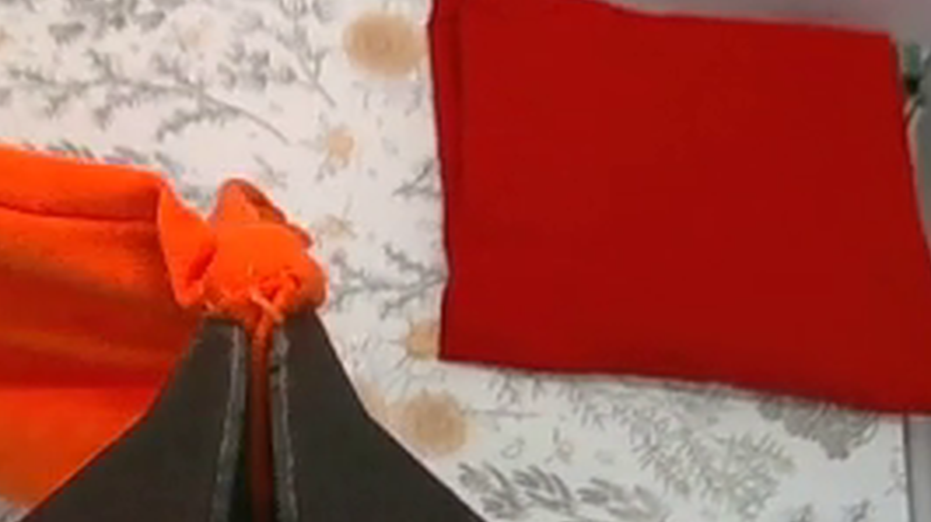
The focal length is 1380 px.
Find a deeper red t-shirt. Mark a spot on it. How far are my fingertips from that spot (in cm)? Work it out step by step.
Where the fingertips would meet: pixel (261, 329), depth ≈ 14.9 cm
Deeper red t-shirt: pixel (673, 194), depth ≈ 62.4 cm
Forward = object depth - fingertip depth = 62.4 - 14.9 = 47.5 cm
Right of the fingertips ≈ 18.3 cm
Down from the fingertips ≈ 0.0 cm
Total distance = √(forward² + right² + down²) = √(47.5² + 18.3² + 0.0²) = 50.9 cm
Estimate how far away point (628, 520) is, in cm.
56.0
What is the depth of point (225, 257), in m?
0.15
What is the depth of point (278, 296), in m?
0.14
